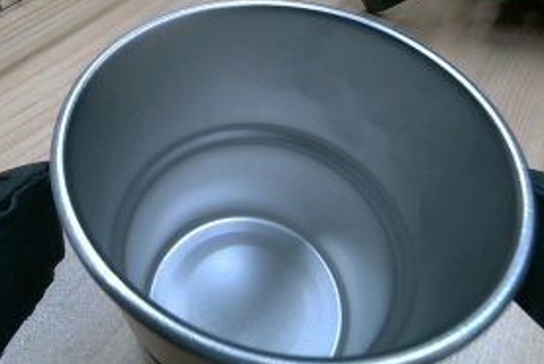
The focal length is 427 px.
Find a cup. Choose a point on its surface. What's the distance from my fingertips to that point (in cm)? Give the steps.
Where the fingertips would meet: pixel (264, 176), depth ~ 11.2 cm
Cup: pixel (291, 190), depth ~ 11.5 cm
Ahead = object depth - fingertip depth = 11.5 - 11.2 = 0.3 cm
Right of the fingertips ~ 0.8 cm
Down from the fingertips ~ 0.4 cm
Total distance = sqrt(ahead**2 + right**2 + down**2) = sqrt(0.3**2 + 0.8**2 + 0.4**2) = 0.9 cm
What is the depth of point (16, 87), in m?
0.191
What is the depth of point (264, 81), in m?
0.101
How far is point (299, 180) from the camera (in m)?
0.111
